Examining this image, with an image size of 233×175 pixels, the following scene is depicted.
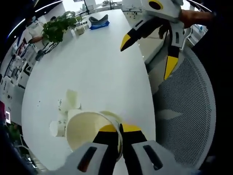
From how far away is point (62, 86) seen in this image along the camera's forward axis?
11.60 inches

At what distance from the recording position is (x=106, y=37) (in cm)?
41.3

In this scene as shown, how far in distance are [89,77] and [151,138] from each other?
12.43 inches

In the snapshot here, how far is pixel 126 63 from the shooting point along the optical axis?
0.31 metres

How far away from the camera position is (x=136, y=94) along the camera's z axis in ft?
0.82

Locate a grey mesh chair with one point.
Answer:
(185, 109)

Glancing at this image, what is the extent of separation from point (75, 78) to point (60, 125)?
0.21 metres

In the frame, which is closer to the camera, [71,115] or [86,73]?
[71,115]

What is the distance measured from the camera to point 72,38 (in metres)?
0.50

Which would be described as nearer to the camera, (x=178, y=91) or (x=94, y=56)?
(x=178, y=91)

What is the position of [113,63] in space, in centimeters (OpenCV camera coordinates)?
(-2.0, -9.9, 31.2)

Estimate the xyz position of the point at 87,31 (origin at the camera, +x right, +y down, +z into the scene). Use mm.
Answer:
(-270, -502, 512)

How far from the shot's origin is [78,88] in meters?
0.28

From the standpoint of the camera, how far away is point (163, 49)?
215 mm

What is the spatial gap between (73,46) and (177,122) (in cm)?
69.6

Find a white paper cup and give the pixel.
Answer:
(85, 129)

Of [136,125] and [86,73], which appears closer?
[136,125]

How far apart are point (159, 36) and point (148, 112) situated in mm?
230

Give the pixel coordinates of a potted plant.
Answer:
(58, 25)

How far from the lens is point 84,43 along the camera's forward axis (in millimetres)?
420
